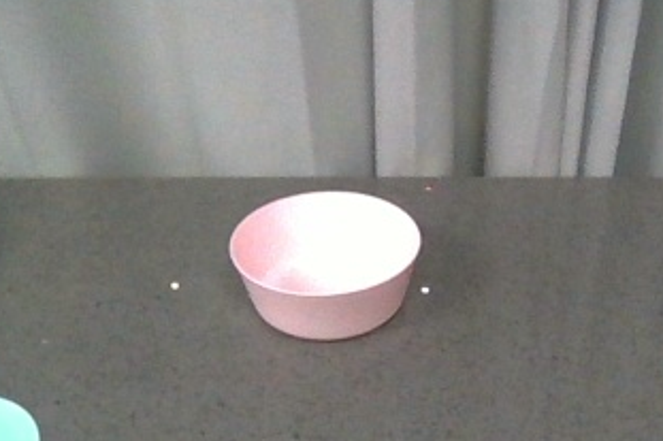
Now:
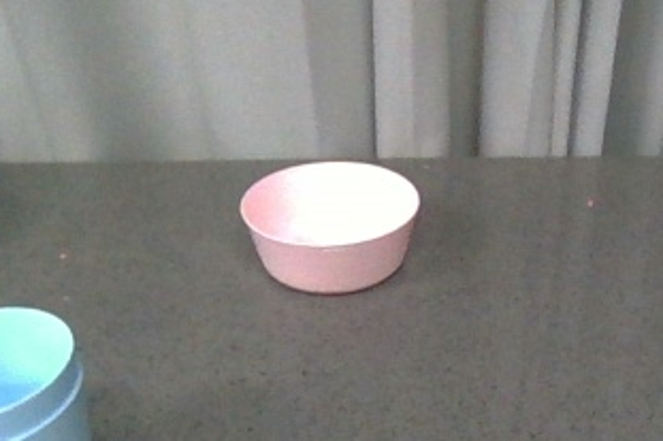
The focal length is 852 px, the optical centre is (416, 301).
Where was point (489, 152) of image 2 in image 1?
[495, 171]
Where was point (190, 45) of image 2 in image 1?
[179, 57]
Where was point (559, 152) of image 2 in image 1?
[569, 171]
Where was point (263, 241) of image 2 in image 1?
[253, 286]
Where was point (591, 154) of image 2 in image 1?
[603, 174]
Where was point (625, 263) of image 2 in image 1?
[638, 304]
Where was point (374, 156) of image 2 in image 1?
[372, 174]
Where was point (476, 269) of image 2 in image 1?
[480, 310]
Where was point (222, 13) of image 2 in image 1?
[213, 25]
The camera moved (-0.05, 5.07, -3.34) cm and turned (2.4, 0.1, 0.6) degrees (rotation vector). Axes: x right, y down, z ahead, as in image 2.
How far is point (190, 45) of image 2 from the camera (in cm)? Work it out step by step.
Match in image 1: (179, 57)
Lens distortion: small
Corrected for the turn = (179, 57) rotated by (-2.4, -0.1, -0.6) degrees = (178, 98)
Parallax in y = 98 − 45 = 53 px
Pixels from centre = 98 − 301 = -203 px
Depth = (focal length × move down − pixels from centre × move ahead) / parallax = (852 × 5.07 − (-203) × (-3.34)) / 53 = (4319.64 − 678.02) / 53 = 3641.62 / 53 = 68.7 cm
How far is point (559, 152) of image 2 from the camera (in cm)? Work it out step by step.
Match in image 1: (569, 171)
Lens distortion: small
Corrected for the turn = (569, 171) rotated by (-2.4, -0.1, -0.6) degrees = (565, 206)
Parallax in y = 206 − 152 = 54 px
Pixels from centre = 206 − 301 = -95 px
Depth = (focal length × move down − pixels from centre × move ahead) / parallax = (852 × 5.07 − (-95) × (-3.34)) / 54 = (4319.64 − 317.3) / 54 = 4002.34 / 54 = 74.1 cm
